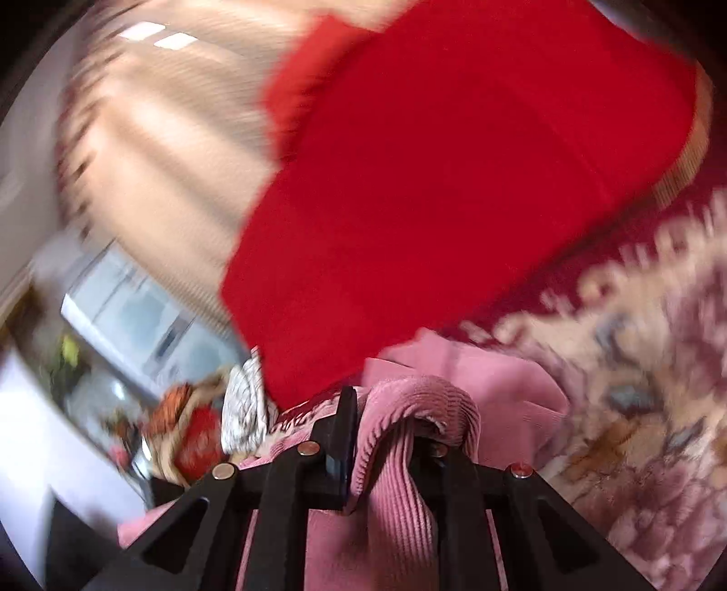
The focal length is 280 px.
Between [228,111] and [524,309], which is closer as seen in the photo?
[524,309]

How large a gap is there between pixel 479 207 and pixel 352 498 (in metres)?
0.369

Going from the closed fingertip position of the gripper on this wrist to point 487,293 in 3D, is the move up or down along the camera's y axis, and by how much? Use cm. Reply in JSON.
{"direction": "up", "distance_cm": 7.3}

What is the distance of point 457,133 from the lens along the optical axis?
31.7 centimetres

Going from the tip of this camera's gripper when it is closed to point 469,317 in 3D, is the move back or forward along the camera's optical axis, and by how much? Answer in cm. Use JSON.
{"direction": "forward", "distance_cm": 25.2}

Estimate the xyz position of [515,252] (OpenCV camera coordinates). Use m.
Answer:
(0.191, -0.087, 0.319)

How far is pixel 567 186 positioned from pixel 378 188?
0.302 meters

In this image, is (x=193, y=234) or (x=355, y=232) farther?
(x=193, y=234)

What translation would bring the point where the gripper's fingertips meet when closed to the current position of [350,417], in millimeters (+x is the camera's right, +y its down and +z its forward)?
(-7, -2, -35)

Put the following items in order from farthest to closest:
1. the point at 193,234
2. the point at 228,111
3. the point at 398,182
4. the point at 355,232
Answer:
the point at 193,234 > the point at 228,111 > the point at 355,232 > the point at 398,182

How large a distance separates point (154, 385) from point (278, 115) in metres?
1.287

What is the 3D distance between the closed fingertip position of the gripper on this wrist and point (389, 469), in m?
0.058

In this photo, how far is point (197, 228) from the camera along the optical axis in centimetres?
97.7

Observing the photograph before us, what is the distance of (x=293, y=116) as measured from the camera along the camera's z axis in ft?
1.573

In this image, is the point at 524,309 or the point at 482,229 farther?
the point at 482,229

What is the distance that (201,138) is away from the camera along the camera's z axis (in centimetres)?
70.5

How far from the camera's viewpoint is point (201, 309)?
1.316 metres

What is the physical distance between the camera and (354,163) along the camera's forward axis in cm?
45.0

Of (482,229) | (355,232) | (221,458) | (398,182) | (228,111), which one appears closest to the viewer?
(482,229)

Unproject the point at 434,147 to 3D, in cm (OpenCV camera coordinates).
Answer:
(9.8, -25.5, 35.0)

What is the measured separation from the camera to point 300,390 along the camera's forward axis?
75.2cm

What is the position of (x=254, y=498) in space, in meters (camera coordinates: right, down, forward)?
(-0.031, 0.049, 0.061)

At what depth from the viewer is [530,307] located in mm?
273

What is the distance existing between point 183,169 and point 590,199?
1210 mm

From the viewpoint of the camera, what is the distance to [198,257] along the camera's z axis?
42.58 inches

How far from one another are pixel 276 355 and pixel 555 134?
2.734 feet
